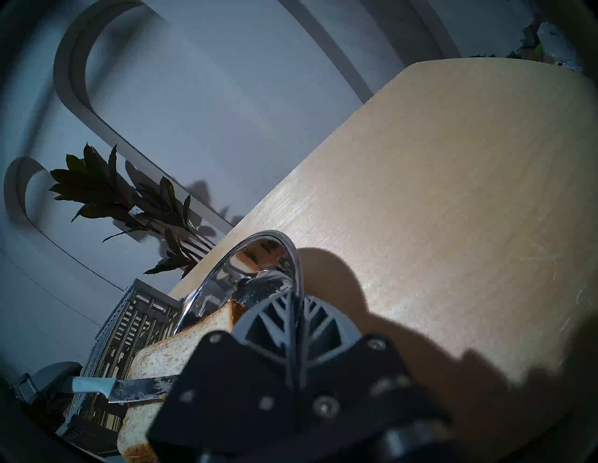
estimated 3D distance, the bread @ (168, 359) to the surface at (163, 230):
1.540 meters
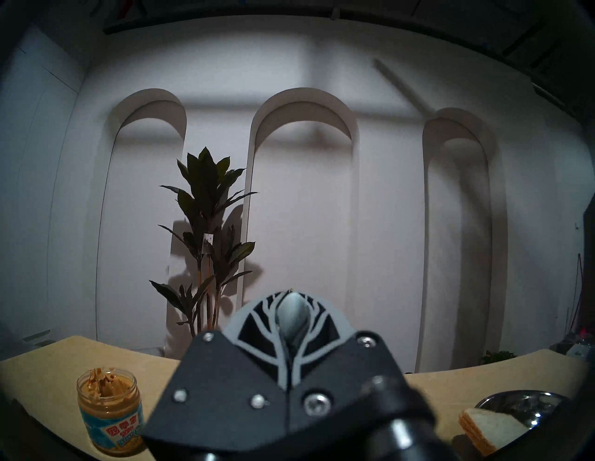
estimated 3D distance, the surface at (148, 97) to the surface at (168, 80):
0.263 meters
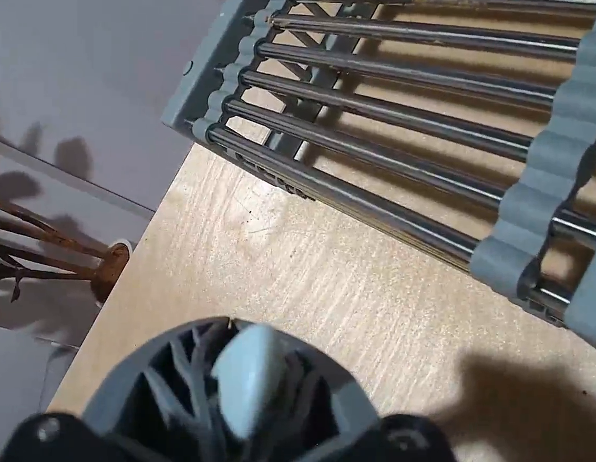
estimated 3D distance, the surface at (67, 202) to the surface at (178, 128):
1.343 meters
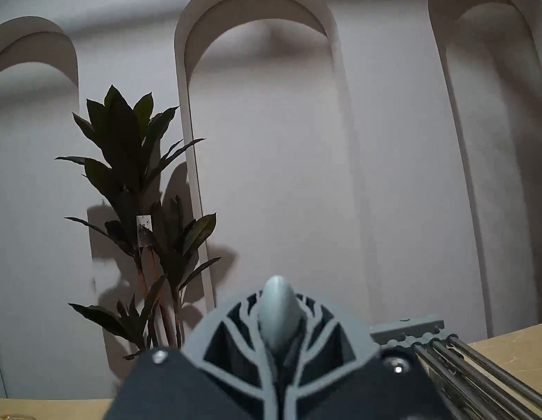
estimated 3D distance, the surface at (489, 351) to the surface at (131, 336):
1.251 meters
